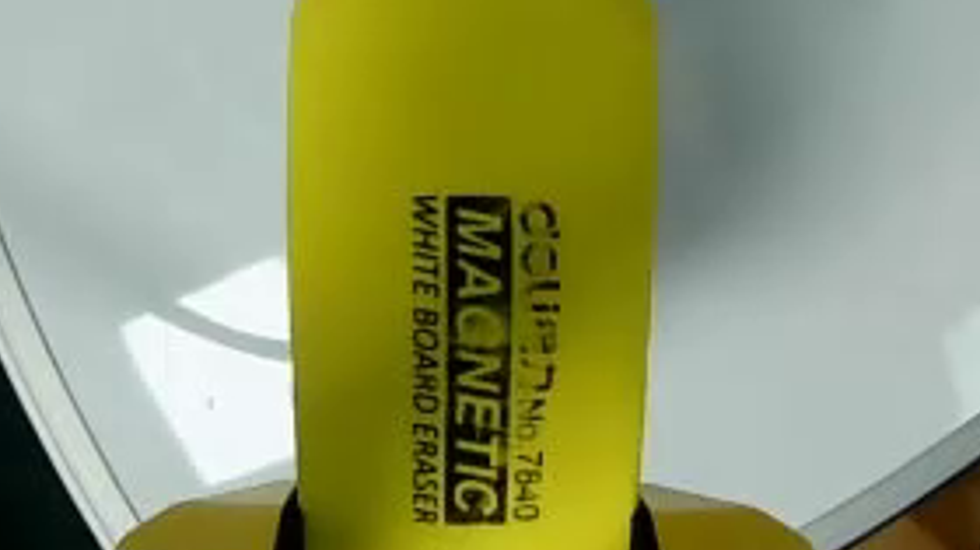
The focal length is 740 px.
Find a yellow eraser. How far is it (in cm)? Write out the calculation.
Pixel: (474, 96)
Edges: (291, 323), (644, 329)
Apparent span = sqrt((644 - 291)^2 + (329 - 323)^2) = 353 px
Physical span: about 4.3 cm
Depth = focal length * physical span / apparent span = 740 * 4.3 / 353 = 9.0 cm
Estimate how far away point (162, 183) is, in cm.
17.7
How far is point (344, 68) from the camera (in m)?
0.086
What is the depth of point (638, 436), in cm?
8.7
